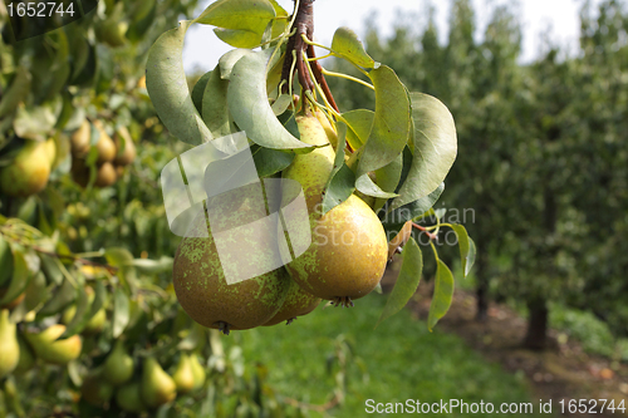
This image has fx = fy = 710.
Is the pear at [333, 232]'s width under 0.1 m? True or false?
True.
How long does the pear at [333, 232] measure from end to end (meters)? Leave out the unit.
0.12
Is the pear at [333, 232] nearer to the camera than the fruit cluster at [101, 153], or the other way round?
pear
